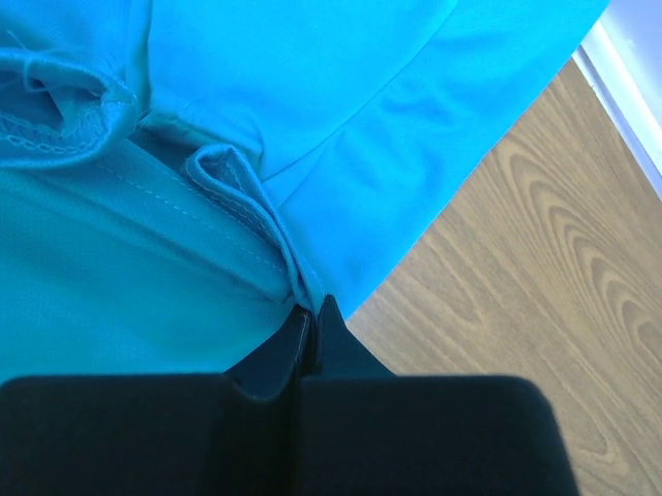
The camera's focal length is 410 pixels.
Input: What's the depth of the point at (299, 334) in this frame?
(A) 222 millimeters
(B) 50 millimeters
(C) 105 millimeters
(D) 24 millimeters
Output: C
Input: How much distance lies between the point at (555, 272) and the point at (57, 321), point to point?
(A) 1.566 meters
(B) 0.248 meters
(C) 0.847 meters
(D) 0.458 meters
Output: B
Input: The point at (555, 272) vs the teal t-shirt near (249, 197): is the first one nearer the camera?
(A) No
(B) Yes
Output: A
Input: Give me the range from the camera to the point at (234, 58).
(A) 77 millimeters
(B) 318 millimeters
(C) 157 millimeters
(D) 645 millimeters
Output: C
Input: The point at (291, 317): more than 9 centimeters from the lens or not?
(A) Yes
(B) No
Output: A
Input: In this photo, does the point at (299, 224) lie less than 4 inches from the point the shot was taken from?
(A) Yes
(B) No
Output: B
